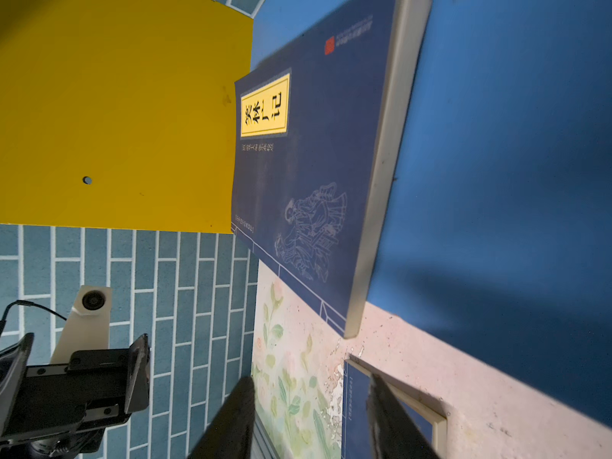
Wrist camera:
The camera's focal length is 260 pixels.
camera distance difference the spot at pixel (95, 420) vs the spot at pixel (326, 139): 99 mm
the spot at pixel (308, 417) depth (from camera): 398 mm
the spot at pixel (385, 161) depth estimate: 106 mm
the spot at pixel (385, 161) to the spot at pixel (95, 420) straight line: 319 mm
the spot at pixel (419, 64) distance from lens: 101 mm
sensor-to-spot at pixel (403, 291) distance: 104 mm
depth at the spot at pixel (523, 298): 72 mm
